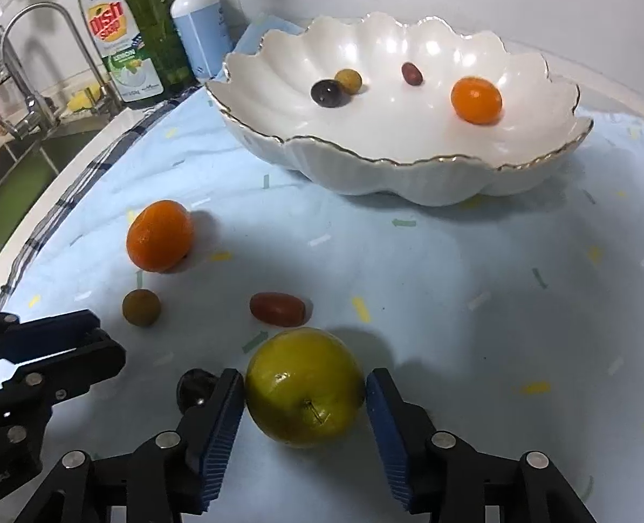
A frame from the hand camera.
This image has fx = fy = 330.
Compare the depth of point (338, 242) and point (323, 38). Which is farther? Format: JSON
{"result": "point (323, 38)"}
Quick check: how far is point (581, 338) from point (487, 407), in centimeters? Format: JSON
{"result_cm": 7}
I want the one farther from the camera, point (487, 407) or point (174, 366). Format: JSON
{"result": "point (174, 366)"}
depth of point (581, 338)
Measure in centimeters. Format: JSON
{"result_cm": 14}
